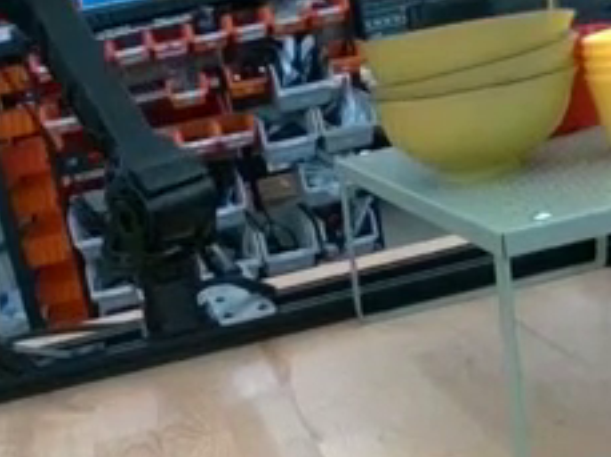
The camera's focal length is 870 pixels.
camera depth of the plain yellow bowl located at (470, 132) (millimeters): 478
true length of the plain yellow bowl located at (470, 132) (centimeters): 9.1
